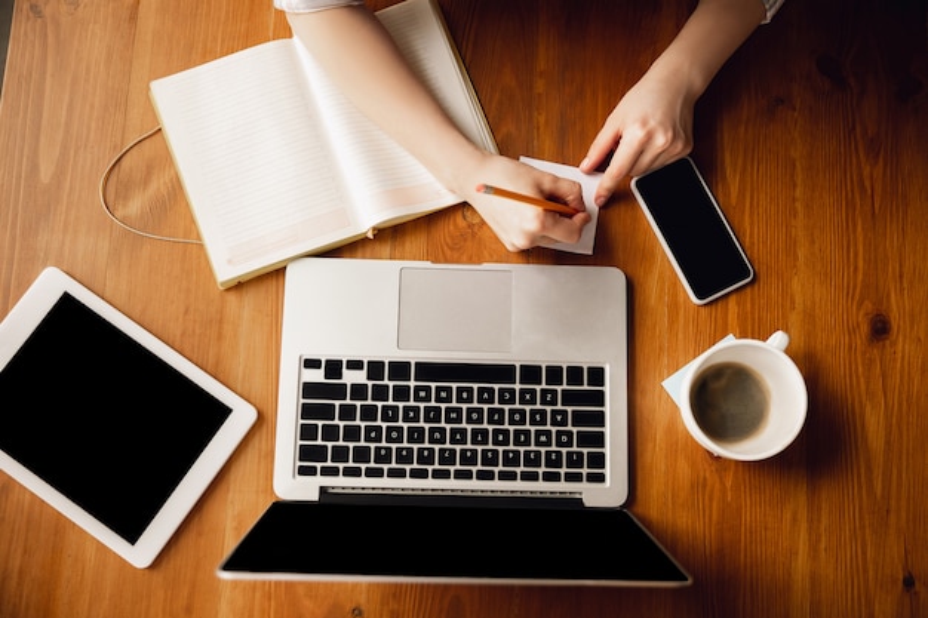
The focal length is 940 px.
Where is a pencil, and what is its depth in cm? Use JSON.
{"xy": [527, 199], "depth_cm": 77.4}
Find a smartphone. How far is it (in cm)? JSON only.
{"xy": [693, 230], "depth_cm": 84.9}
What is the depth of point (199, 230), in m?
0.842
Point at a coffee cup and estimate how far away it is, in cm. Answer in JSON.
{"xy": [744, 399], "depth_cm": 79.2}
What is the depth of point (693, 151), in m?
0.866
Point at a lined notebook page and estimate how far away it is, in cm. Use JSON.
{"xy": [252, 153], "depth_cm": 84.9}
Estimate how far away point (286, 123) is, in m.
0.855
